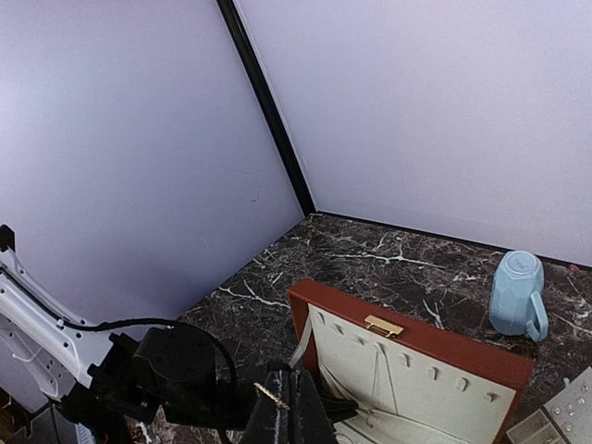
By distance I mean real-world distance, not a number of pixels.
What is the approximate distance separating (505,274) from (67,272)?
0.819m

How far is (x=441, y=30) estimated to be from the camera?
40.9 cm

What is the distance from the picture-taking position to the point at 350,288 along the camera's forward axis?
1.983 ft

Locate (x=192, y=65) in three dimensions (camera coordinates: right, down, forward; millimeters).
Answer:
(-235, -391, 698)

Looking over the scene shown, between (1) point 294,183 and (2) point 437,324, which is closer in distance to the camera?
(2) point 437,324

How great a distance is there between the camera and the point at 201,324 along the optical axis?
66.7cm

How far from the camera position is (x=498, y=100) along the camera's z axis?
0.407 m

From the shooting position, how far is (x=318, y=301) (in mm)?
289

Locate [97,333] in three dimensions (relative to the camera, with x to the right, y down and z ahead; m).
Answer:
(-0.202, 0.118, 0.282)

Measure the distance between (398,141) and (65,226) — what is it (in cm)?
73.5

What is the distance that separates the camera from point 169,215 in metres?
0.729

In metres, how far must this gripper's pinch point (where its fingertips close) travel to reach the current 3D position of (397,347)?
0.170

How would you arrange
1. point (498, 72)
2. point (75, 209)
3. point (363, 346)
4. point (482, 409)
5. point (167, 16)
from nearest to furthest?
1. point (482, 409)
2. point (363, 346)
3. point (498, 72)
4. point (75, 209)
5. point (167, 16)

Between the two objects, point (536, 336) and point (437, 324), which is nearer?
point (536, 336)

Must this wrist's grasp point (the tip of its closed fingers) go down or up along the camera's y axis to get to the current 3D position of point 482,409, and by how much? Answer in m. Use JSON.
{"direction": "down", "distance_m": 0.092}

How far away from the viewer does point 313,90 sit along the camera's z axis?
2.310 ft

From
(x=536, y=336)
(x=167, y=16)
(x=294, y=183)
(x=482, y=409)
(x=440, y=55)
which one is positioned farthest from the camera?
(x=294, y=183)

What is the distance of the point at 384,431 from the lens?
0.282 meters

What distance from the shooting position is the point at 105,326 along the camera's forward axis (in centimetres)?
29.0

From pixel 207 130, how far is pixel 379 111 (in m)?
0.416

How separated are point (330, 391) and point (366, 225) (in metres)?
0.498

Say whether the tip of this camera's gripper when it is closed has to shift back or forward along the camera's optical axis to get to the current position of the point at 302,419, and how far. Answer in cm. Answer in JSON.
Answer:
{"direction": "back", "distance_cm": 2.8}

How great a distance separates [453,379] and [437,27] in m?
0.501

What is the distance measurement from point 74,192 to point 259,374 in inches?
20.88

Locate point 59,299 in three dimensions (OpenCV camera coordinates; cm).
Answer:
(-51.8, 17.4, 57.9)

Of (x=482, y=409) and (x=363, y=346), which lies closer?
(x=482, y=409)

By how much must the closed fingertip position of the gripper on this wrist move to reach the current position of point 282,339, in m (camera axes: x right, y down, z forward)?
(-0.009, 0.161, 0.456)
